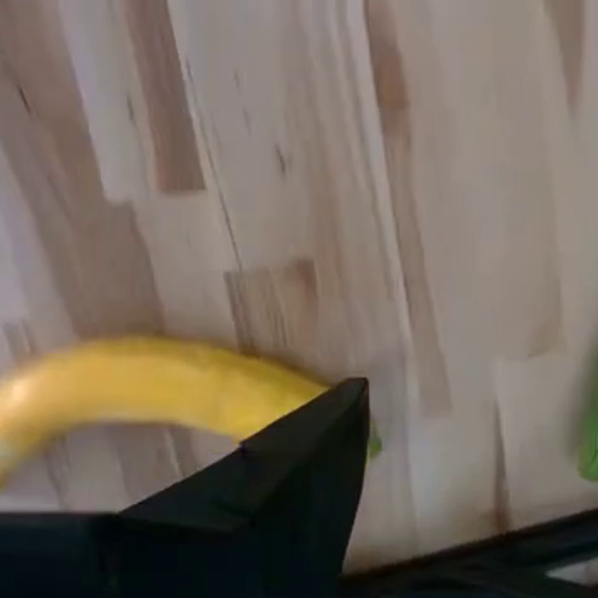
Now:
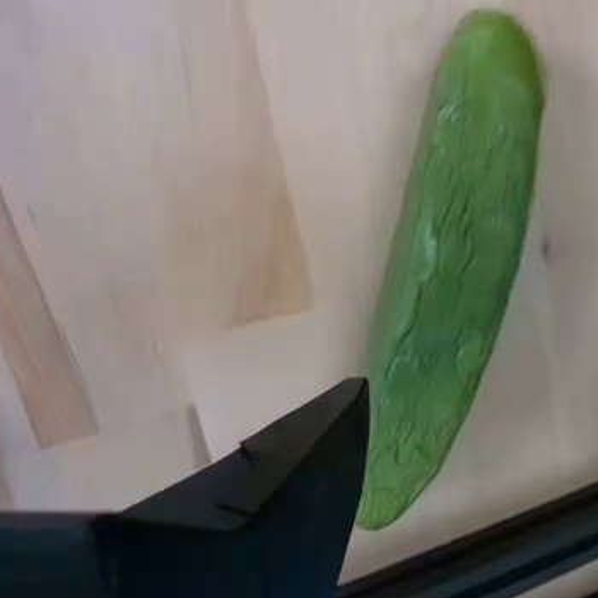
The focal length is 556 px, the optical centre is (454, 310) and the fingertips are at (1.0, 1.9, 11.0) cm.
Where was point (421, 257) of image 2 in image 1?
out of view
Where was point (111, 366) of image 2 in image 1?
[462, 376]
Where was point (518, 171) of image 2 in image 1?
out of view
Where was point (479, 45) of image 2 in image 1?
out of view
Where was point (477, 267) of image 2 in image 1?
out of view
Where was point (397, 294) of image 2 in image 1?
out of view
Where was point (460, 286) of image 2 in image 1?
out of view
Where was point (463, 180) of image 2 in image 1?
out of view
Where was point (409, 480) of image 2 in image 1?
out of view
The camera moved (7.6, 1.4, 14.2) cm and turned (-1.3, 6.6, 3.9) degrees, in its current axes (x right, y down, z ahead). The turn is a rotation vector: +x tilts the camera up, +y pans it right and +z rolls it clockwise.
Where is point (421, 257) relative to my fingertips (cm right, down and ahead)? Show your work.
Match in image 1: out of view, so can't triangulate
Depth ≈ 17.1 cm
Right of the camera = (x − centre x) × depth / focal length = (421 − 454) × 17.1 / 556 = -1.0 cm
Down from the camera = (y − centre y) × depth / focal length = (257 − 310) × 17.1 / 556 = -1.6 cm
From the fingertips = (right, down, depth) − fingertips = (-1.0, -1.6, 17.1) − (1.0, 1.9, 11.0) = (-2.0, -3.5, 6.1) cm
Between the fingers? no
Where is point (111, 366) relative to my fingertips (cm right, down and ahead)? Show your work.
Match in image 1: (462, 376)
Lens distortion: small
Without the rotation = (462, 376) rotated by (1.3, -6.6, -3.9) degrees = (402, 365)
Shift in x = 402 − 111 = 291 px
Pixels from centre = 402 − 454 = -52 px
Depth = (focal length × move right − pixels from centre × move ahead) / shift = (556 × 7.6 − (-52) × 14.2) / 291 = (4225.6 − (-738.4)) / 291 = 4964 / 291 = 17.1 cm
Right of the camera ≈ -10.7 cm
Down from the camera ≈ 1.7 cm
From the fingertips = (right, down, depth) − fingertips = (-10.7, 1.7, 17.1) − (1.0, 1.9, 11.0) = (-11.7, -0.2, 6.1) cm
Between the fingers? no
